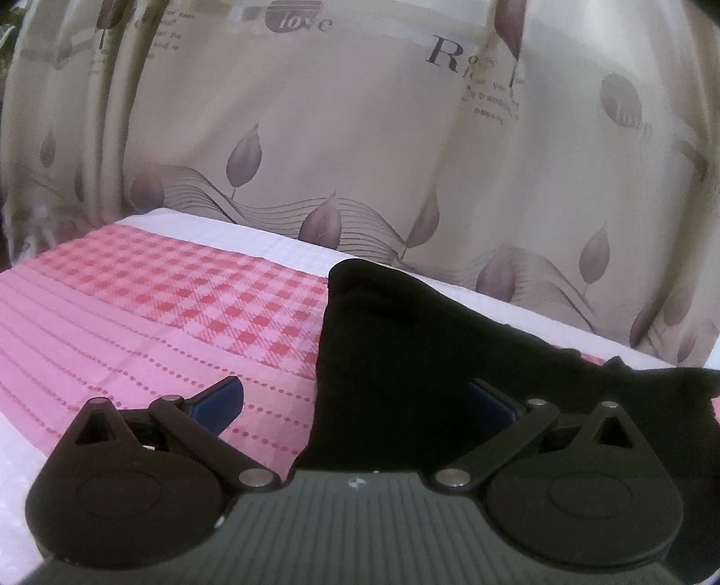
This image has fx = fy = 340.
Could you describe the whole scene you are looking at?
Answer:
A piece of black cloth is on what looks like a bed, over a pink and white cover with checks and dotted lines. Behind it hangs a pale curtain printed with leaves and lettering. My black gripper fingers are at the bottom of the view.
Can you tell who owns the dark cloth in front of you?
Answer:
No, I can't tell from the photo.
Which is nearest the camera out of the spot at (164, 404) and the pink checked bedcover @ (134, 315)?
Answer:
the spot at (164, 404)
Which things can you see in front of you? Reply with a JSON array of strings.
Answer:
["black cloth", "pink and white checked cover", "leaf-patterned curtain", "black gripper fingers"]
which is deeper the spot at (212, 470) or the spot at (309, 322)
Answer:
the spot at (309, 322)
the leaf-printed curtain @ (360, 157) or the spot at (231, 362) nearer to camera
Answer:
the spot at (231, 362)
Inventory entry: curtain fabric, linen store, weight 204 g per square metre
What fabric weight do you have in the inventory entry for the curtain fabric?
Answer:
204 g per square metre
